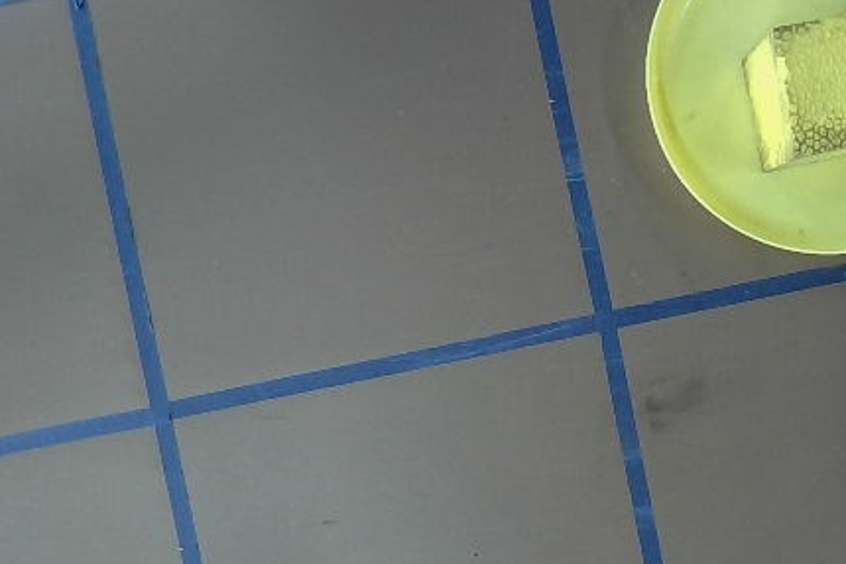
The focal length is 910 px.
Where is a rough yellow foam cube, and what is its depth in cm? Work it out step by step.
Pixel: (829, 79)
Opposite edges: (818, 20), (843, 152)
Apparent span = √((843 − 818)² + (152 − 20)²) = 134 px
True span ≈ 6.0 cm
Distance = focal length × true span ÷ apparent span = 910 × 6.0 ÷ 134 = 40.7 cm
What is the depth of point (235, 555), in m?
0.490
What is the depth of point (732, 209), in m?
0.470
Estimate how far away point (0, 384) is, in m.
0.489
